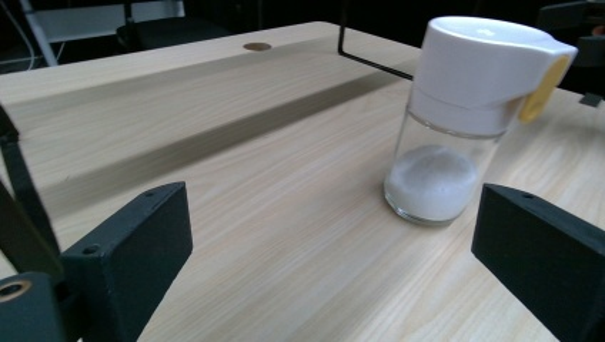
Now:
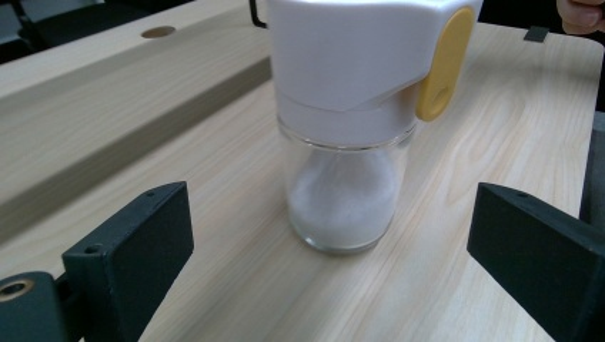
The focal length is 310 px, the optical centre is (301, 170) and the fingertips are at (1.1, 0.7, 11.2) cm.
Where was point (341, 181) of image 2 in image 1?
[440, 162]
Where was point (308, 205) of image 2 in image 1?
[410, 180]
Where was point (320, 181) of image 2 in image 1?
[423, 161]
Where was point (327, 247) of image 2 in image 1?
[414, 217]
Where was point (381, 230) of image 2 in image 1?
[457, 211]
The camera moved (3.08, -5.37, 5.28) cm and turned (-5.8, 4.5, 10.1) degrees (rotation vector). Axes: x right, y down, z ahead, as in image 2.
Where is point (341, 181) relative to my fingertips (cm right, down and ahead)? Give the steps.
In image 1: (440, 162)
Lens distortion: small
With the camera's turn undone = (440, 162) rotated by (5.8, -4.5, -10.1) degrees = (407, 110)
Shift in y = 110 − 181 = -71 px
Pixels from centre = 110 − 170 = -60 px
Depth = (focal length × move down − pixels from centre × move ahead) / shift = (310 × (-5.37) − (-60) × 5.28) / (-71) = (-1664.7 − (-316.8)) / (-71) = -1347.9 / (-71) = 19.0 cm
Right of the camera = (x − centre x) × depth / focal length = (341 − 301) × 19.0 / 310 = 2.5 cm
Down from the camera = (y − centre y) × depth / focal length = (181 − 170) × 19.0 / 310 = 0.7 cm
From the fingertips = (right, down, depth) − fingertips = (2.5, 0.7, 19.0) − (1.1, 0.7, 11.2) = (1.4, 0.0, 7.8) cm
Would the fingertips close on that exact spot? no
